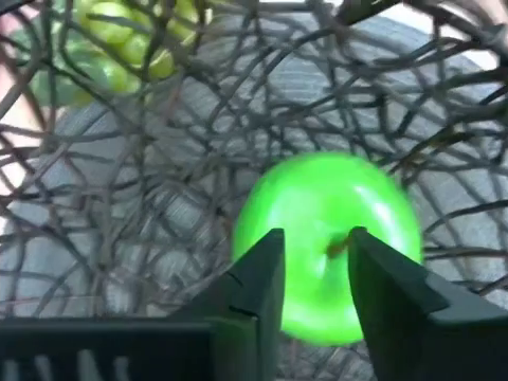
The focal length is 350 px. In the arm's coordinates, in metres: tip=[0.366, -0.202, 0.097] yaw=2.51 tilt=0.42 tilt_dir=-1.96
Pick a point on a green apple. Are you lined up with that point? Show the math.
Green apple: pixel (379, 212)
Going straight down, the gripper lands at: (325, 239)
Offset right in the picture: about 0.020 m
Offset up in the picture: about 0.010 m
Picture right, in the arm's axes = (cos(yaw), sin(yaw)) = (cos(2.51), sin(2.51)) = (-0.807, 0.590)
Picture up, in the arm's axes = (-sin(yaw), cos(yaw)) = (-0.590, -0.807)
Move = offset right * picture right + offset up * picture up = 0.020 * (-0.807, 0.590) + 0.010 * (-0.590, -0.807) = (-0.022, 0.004) m
Target = tip + move = (0.366, -0.202) + (-0.022, 0.004) = (0.344, -0.198) m
Distance to move = sqrt((-0.022)^2 + 0.004^2) = 0.022 m
Lined up (within 0.02 m)? 0.022 >= 0.02, so no
